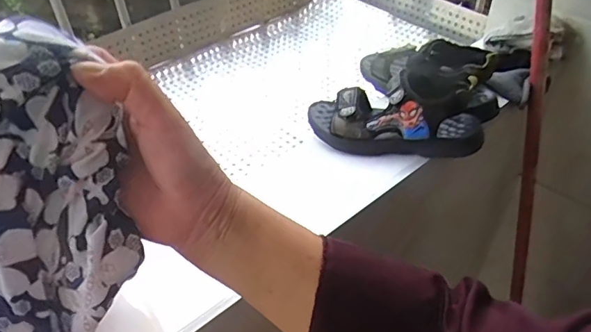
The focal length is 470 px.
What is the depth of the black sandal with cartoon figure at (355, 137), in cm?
58.8
